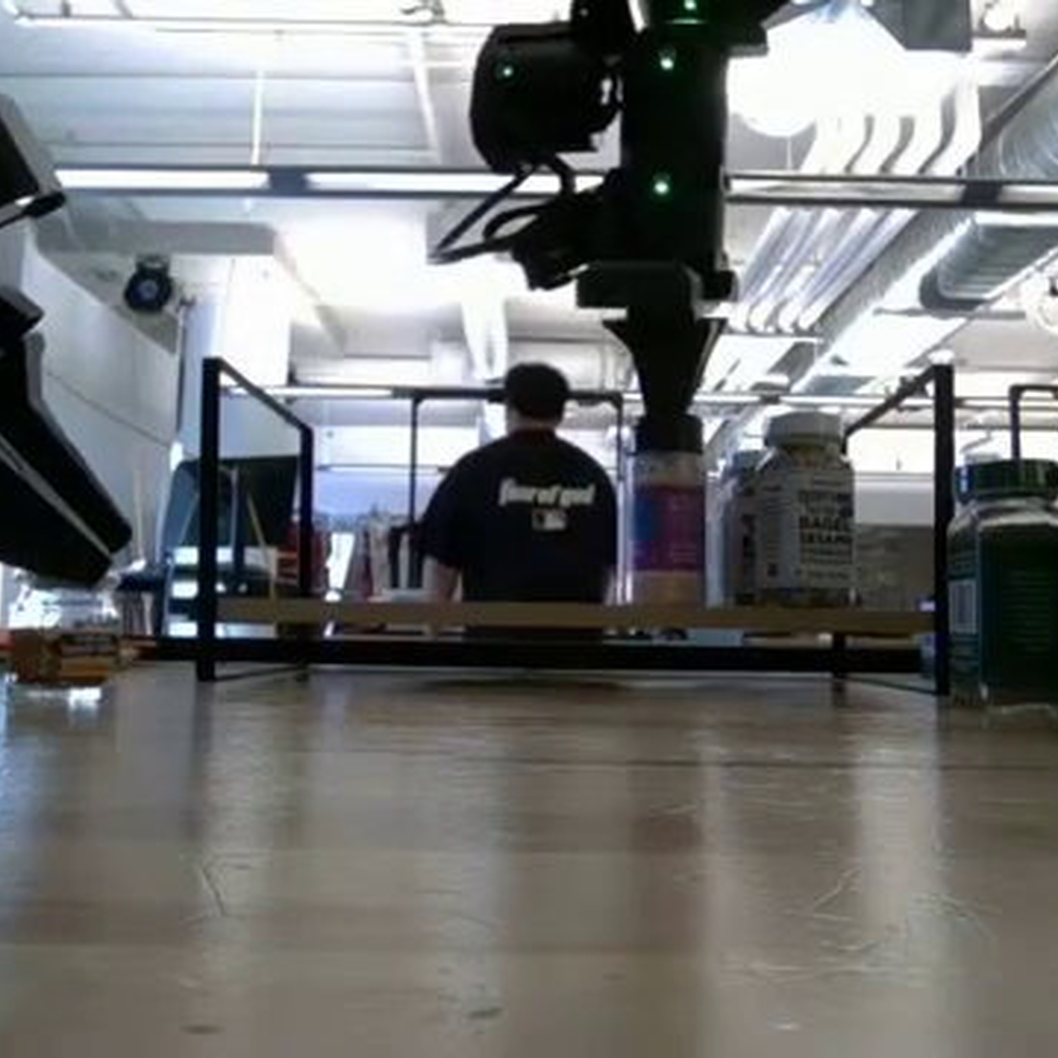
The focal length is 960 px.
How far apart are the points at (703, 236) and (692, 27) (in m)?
0.10
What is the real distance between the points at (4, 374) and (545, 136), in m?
0.31
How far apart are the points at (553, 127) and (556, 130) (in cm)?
0.2
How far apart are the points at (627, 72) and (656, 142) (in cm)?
4.0
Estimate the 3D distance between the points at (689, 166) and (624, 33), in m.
0.09
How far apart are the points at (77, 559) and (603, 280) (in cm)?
26.0
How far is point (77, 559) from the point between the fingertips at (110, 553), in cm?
2.3
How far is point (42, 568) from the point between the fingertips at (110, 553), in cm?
2.8
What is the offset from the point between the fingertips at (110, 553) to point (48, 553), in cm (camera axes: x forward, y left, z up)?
-2.7, 0.6, 0.1
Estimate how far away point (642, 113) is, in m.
0.48
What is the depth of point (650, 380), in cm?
52.4
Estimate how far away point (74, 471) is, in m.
0.32
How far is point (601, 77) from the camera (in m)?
0.50
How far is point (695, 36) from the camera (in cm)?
46.9
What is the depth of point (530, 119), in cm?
50.1
